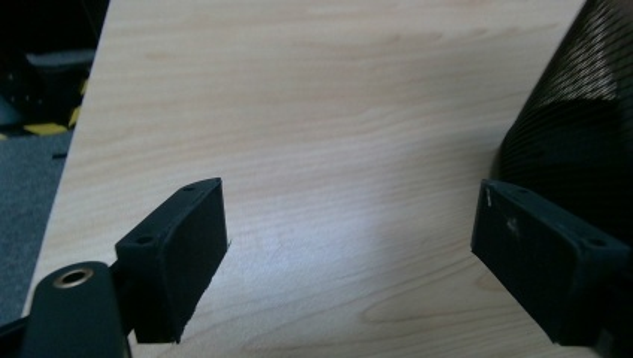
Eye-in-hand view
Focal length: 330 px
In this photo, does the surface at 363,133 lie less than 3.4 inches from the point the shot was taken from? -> no
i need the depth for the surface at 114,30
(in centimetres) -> 27.0 centimetres
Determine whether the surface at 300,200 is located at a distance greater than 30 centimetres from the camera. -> no
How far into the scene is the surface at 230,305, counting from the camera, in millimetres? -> 142 millimetres
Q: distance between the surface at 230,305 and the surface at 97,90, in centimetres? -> 18.2 centimetres
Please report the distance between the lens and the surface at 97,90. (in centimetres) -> 22.3 centimetres
